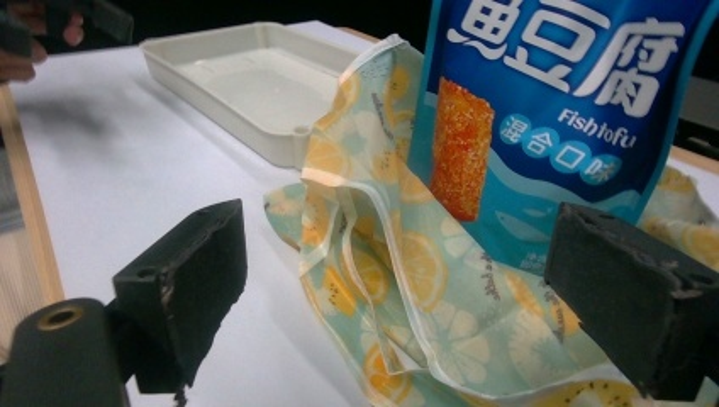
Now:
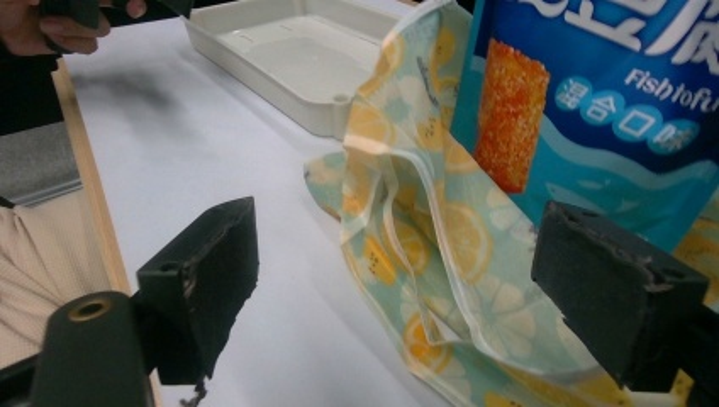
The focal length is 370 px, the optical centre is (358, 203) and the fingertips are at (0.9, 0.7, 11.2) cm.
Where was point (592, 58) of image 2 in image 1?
[529, 98]
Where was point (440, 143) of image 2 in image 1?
[395, 175]
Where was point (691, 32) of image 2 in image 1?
[608, 78]
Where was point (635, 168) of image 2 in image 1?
[571, 197]
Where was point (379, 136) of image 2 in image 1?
[336, 169]
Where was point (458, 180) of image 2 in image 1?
[414, 210]
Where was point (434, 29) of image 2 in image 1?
[389, 67]
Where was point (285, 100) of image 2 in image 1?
[246, 132]
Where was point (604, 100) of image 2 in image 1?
[542, 136]
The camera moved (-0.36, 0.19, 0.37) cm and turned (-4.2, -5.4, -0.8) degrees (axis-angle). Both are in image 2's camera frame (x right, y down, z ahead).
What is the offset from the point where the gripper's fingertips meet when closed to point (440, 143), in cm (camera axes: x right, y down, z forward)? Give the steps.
In image 1: (395, 175)
Lens distortion: small
With the camera's turn undone = (395, 175) rotated by (4.2, 5.4, 0.8) degrees = (432, 148)
Disparity in x = 432 - 440 = -8 px, too small to triangulate
Depth ≈ 18.7 cm
Right of the camera = (x - centre x) · depth / focal length = (440 - 358) · 18.7 / 370 = 4.1 cm
Down from the camera = (y - centre y) · depth / focal length = (143 - 203) · 18.7 / 370 = -3.0 cm
Offset = (right, down, depth) - fingertips = (4.1, -3.0, 18.7) - (0.9, 0.7, 11.2) = (3.2, -3.7, 7.5) cm
Would closing now pinch that exact spot? no
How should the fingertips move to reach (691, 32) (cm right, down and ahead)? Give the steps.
In image 1: (608, 78)
Lens distortion: small, but the shift is too small to rely on once the turn is undone
Depth ≈ 14.5 cm
Right of the camera = (x - centre x) · depth / focal length = (691 - 358) · 14.5 / 370 = 13.1 cm
Down from the camera = (y - centre y) · depth / focal length = (32 - 203) · 14.5 / 370 = -6.7 cm
Offset = (right, down, depth) - fingertips = (13.1, -6.7, 14.5) - (0.9, 0.7, 11.2) = (12.2, -7.4, 3.3) cm
Would closing now pinch that exact spot? no
